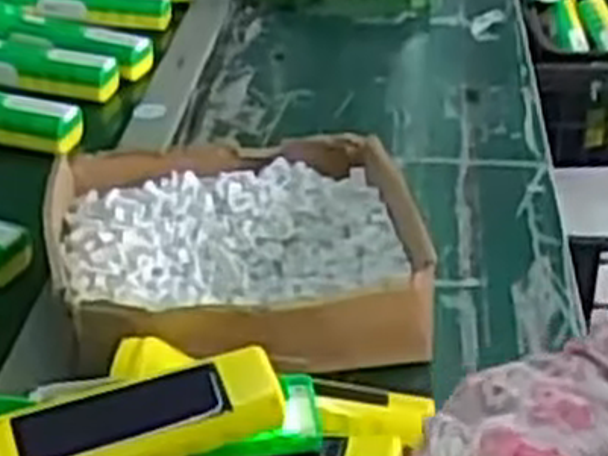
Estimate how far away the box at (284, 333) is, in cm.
71.8
